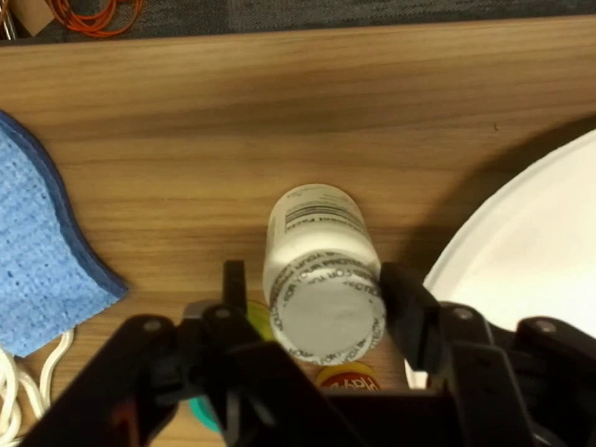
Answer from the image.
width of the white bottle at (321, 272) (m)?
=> 0.042 m.
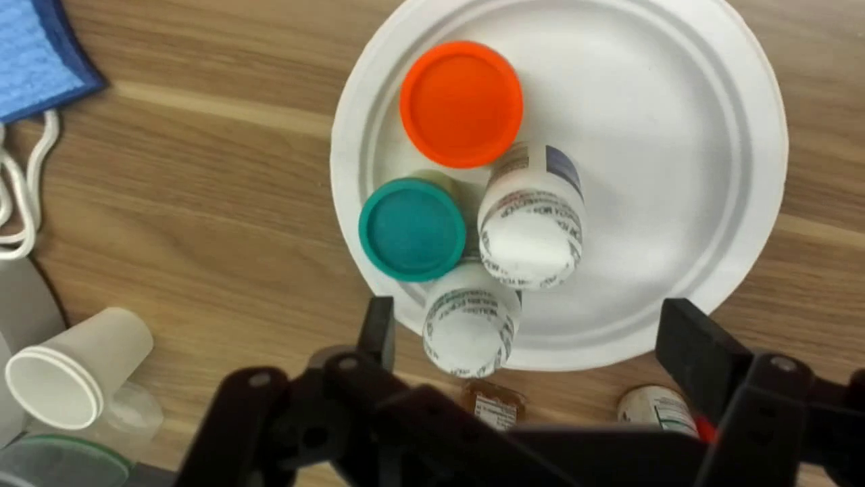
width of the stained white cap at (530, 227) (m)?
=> 0.039 m.
